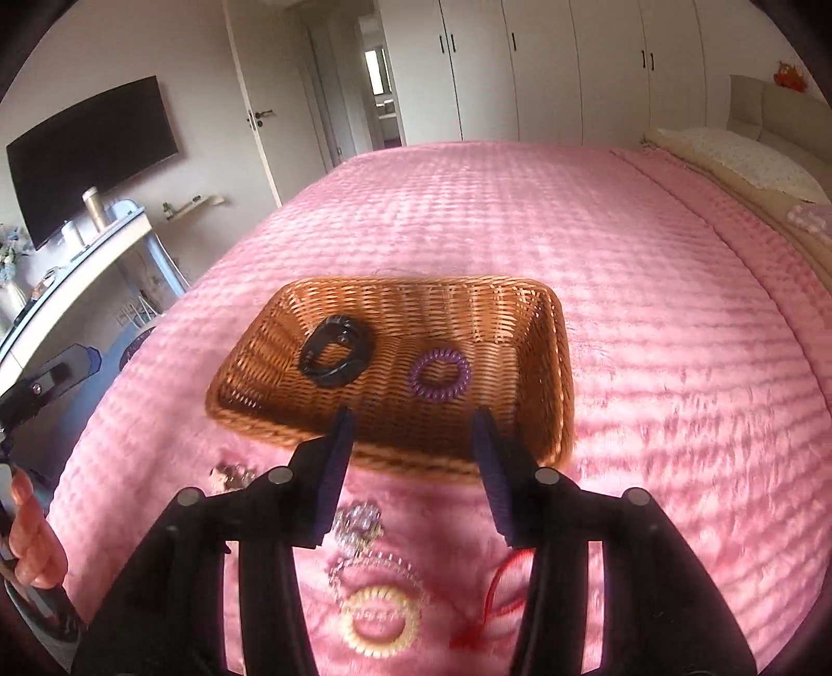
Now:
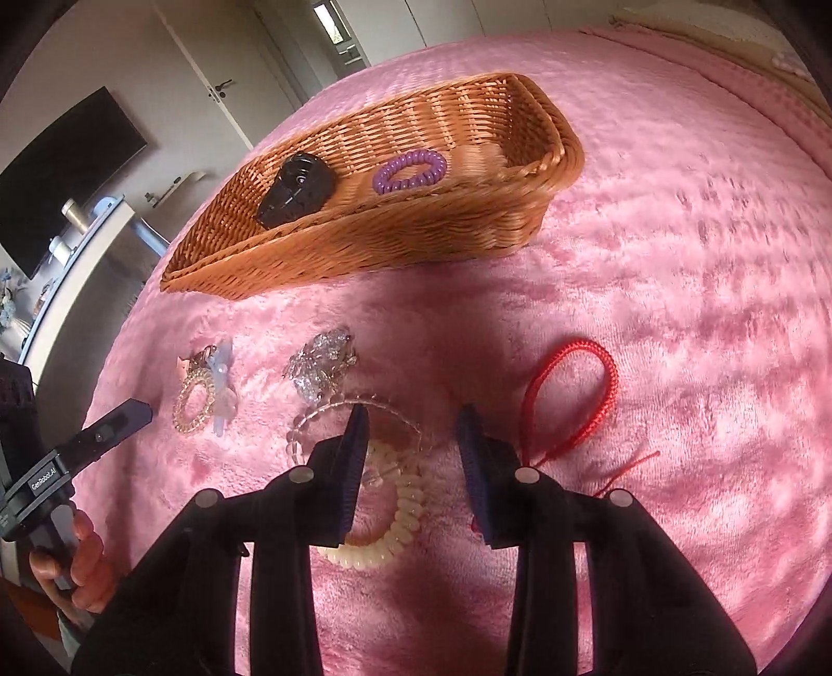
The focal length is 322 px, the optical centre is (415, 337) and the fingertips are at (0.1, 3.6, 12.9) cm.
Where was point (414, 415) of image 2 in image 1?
[421, 579]
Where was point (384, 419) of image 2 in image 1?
[401, 579]
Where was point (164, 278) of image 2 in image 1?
[210, 408]
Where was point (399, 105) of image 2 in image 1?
[441, 287]
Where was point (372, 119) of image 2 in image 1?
[414, 292]
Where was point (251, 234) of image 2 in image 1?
[287, 368]
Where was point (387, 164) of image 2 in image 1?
[421, 352]
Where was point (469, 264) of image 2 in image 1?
[473, 480]
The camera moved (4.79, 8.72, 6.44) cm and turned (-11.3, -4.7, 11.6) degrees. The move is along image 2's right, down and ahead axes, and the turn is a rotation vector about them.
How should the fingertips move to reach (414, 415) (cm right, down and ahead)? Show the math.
Same point in image 1: (421, 579)
Lens distortion: too large to triangulate
Depth by eye ~ 13.1 cm
Right of the camera = (x - centre x) * depth / focal length = (414 - 415) * 13.1 / 322 = 0.0 cm
Down from the camera = (y - centre y) * depth / focal length = (415 - 337) * 13.1 / 322 = 3.2 cm
From the fingertips = (right, down, depth) - fingertips = (0.0, 3.2, 13.1) - (0.1, 3.6, 12.9) = (-0.1, -0.4, 0.2) cm
Is that point where the fingertips would close? yes
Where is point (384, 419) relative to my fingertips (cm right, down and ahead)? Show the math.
Same point in image 1: (401, 579)
Lens distortion: too large to triangulate
Depth by eye ~ 13.4 cm
Right of the camera = (x - centre x) * depth / focal length = (384 - 415) * 13.4 / 322 = -1.3 cm
Down from the camera = (y - centre y) * depth / focal length = (419 - 337) * 13.4 / 322 = 3.4 cm
From the fingertips = (right, down, depth) - fingertips = (-1.3, 3.4, 13.4) - (0.1, 3.6, 12.9) = (-1.4, -0.2, 0.5) cm
Is that point where the fingertips would close? maybe
